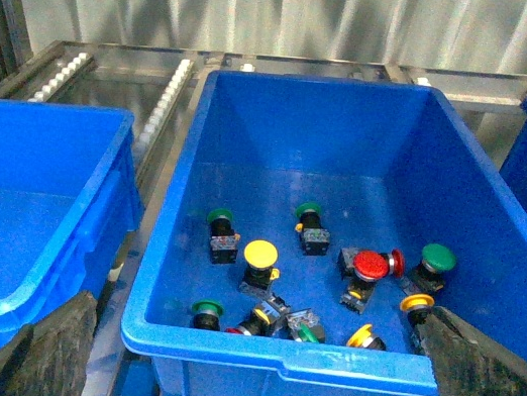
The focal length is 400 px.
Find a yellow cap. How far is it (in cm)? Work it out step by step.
Pixel: (261, 255)
Edge pixels: (244, 254), (277, 254)
Span in the image = 277 - 244 = 33 px
Actual span ≈ 4.1 cm
Depth = focal length · actual span / span in the image = 400 · 4.1 / 33 = 49.7 cm
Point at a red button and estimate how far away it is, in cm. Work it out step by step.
Pixel: (369, 263)
Edge pixels: (353, 265), (388, 265)
Span in the image = 388 - 353 = 35 px
Actual span ≈ 4.3 cm
Depth = focal length · actual span / span in the image = 400 · 4.3 / 35 = 49.1 cm
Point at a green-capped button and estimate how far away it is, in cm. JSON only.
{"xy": [436, 255], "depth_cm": 48.6}
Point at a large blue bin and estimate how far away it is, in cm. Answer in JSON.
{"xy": [19, 207], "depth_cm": 63.5}
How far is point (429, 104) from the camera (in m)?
0.613
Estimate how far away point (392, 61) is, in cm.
97.6
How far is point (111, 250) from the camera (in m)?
0.500
